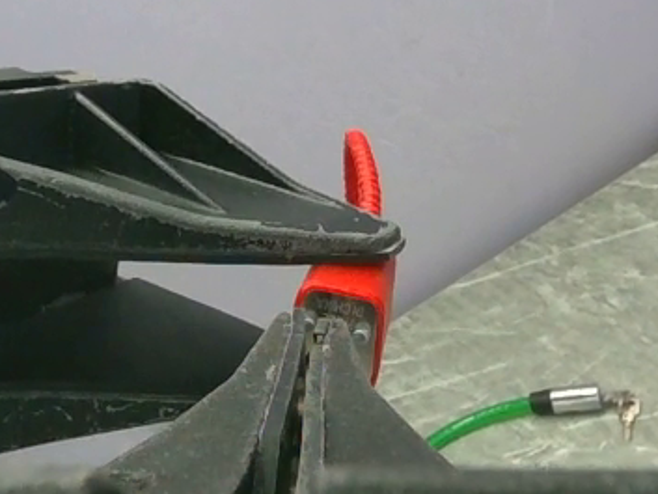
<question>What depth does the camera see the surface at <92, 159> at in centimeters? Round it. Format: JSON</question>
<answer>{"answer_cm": 18}</answer>
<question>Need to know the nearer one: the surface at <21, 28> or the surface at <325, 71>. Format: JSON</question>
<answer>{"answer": "surface at <21, 28>"}</answer>
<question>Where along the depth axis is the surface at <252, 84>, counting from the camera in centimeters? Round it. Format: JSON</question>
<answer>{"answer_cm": 71}</answer>
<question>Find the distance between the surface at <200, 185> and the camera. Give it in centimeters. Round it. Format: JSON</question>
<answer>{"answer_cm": 18}</answer>
